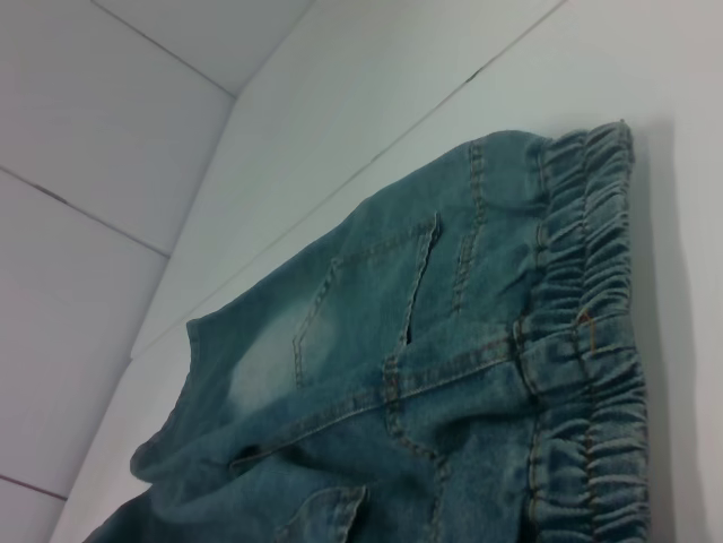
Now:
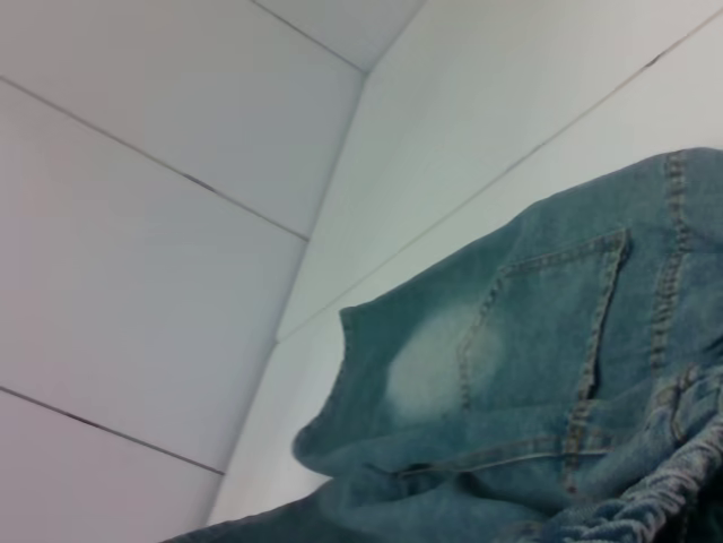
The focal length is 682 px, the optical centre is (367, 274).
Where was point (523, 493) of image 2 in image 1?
[338, 456]
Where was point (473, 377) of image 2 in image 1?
[307, 364]
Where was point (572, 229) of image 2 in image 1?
[395, 216]
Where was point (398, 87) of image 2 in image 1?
[262, 112]
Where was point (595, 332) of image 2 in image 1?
[410, 302]
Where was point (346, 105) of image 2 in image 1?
[213, 130]
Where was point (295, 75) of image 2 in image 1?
[160, 96]
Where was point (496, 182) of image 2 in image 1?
[342, 190]
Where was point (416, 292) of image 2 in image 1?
[263, 293]
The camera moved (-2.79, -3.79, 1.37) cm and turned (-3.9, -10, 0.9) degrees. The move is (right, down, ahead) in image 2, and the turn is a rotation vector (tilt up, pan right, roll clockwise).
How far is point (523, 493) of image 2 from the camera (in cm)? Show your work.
Match in image 1: (338, 456)
Lens distortion: small
With the camera's turn undone = (338, 456) rotated by (3.9, 10, -0.9) degrees = (460, 408)
Parallax in y = 408 - 493 = -85 px
Pixels from centre = 408 - 274 = 134 px
Depth = (focal length · move down - pixels from centre · move ahead) / parallax = (682 · (-3.79) - 134 · 1.37) / (-85) = (-2584.78 - 183.58) / (-85) = -2768.36 / (-85) = 32.6 cm
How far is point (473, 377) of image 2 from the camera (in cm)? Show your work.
Match in image 1: (307, 364)
Lens distortion: small
With the camera's turn undone = (307, 364) rotated by (3.9, 10, -0.9) degrees = (427, 317)
Parallax in y = 317 - 377 = -60 px
Pixels from centre = 317 - 274 = 43 px
Depth = (focal length · move down - pixels from centre · move ahead) / parallax = (682 · (-3.79) - 43 · 1.37) / (-60) = (-2584.78 - 58.91) / (-60) = -2643.69 / (-60) = 44.1 cm
